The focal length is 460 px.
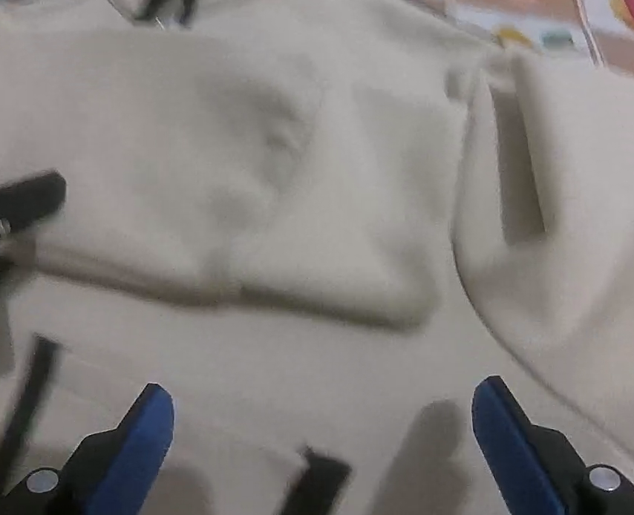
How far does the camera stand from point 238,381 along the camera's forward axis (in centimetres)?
14.1

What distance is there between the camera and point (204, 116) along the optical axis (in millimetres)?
186

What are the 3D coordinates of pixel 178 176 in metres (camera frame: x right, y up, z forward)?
(-0.054, 0.032, 0.173)

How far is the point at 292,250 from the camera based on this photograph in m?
0.148

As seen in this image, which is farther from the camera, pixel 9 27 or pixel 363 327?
pixel 9 27

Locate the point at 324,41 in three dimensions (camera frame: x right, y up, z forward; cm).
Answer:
(0.4, 11.7, 22.9)

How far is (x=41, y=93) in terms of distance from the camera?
215 millimetres

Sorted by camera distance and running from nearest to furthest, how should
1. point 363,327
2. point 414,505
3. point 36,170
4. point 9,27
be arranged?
point 414,505 → point 363,327 → point 36,170 → point 9,27

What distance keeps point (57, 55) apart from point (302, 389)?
24.9 centimetres

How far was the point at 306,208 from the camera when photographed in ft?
0.511

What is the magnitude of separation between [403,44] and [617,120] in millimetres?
120

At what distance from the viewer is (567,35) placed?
0.240m

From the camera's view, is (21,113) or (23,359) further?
(21,113)

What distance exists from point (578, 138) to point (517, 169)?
3.1cm

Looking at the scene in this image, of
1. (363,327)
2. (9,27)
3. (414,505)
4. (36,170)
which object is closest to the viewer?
(414,505)

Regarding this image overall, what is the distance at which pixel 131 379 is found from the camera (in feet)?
0.473

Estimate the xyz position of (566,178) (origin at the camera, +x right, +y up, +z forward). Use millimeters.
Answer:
(94, 31, 154)

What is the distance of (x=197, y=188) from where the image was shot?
6.69 inches

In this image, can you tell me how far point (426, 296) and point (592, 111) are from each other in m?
0.120

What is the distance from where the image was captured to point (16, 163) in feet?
0.616

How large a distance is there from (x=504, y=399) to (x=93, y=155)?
0.604 feet

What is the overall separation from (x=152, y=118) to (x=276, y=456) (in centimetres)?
15.0

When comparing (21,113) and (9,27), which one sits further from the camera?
(9,27)
